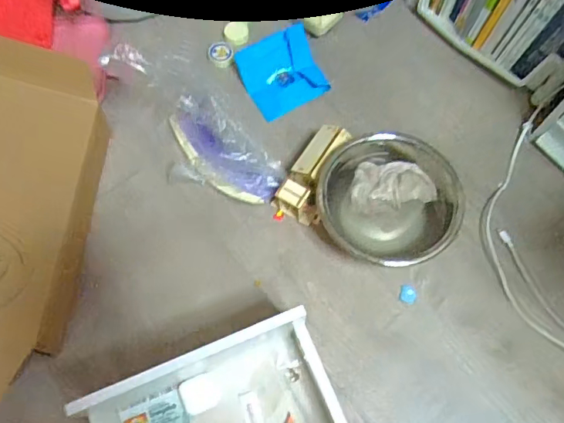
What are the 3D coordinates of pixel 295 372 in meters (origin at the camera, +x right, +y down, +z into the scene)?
(0.017, 0.211, 0.634)

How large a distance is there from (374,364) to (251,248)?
238 millimetres

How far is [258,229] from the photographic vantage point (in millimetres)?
731

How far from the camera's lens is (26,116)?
2.174 feet

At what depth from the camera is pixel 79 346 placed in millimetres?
648

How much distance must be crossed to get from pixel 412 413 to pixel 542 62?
1.874 ft

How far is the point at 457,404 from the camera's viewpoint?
64.5cm

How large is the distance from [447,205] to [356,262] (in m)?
0.151

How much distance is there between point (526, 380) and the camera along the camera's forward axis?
650 millimetres

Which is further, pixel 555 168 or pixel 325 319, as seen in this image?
pixel 555 168

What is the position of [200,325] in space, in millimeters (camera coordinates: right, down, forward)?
(-114, 160, 680)

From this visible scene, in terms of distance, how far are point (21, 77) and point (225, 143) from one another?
29.6 centimetres

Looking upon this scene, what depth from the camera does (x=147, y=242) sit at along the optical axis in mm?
723

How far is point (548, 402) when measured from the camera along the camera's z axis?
0.637 m

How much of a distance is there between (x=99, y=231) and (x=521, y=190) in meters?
0.642

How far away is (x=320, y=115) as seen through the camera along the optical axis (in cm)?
82.0

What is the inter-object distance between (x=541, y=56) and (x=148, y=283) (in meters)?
0.700

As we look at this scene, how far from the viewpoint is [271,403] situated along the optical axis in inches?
24.55

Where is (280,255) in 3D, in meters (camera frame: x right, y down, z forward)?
(-0.002, 0.064, 0.715)

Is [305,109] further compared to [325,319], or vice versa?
[305,109]

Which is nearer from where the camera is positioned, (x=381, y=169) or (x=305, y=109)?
(x=381, y=169)
